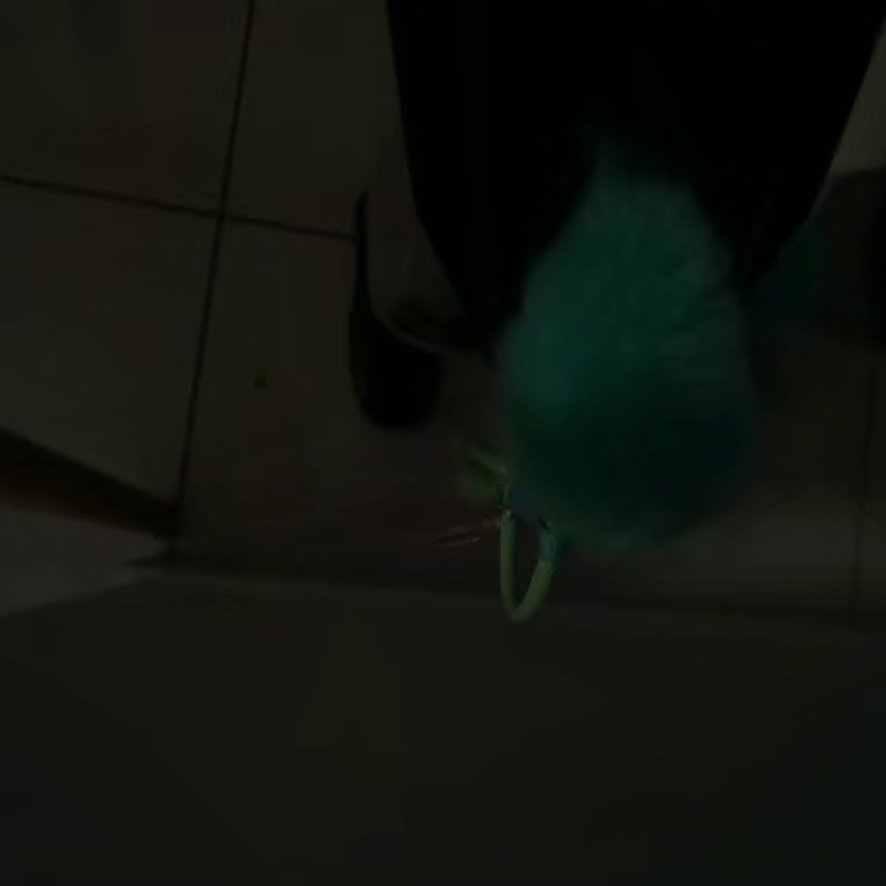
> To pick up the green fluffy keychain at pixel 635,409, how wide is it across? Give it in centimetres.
2.5
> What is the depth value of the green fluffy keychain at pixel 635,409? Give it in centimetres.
7.2
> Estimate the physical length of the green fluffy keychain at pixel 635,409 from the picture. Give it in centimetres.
3.5
